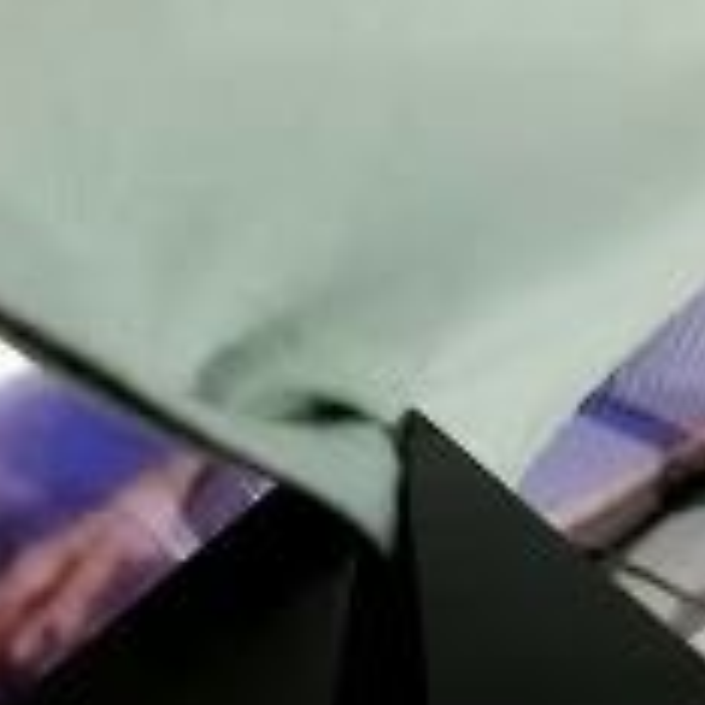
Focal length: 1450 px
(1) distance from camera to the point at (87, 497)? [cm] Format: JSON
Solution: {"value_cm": 24.5}
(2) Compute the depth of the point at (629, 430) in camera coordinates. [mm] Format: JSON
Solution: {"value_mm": 349}
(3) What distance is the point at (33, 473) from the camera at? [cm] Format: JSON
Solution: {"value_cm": 23.4}
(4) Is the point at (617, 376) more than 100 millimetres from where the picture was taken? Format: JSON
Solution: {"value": true}
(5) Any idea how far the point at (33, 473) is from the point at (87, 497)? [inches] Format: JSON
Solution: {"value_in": 0.5}
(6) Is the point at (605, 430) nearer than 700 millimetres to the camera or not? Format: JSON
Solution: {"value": true}
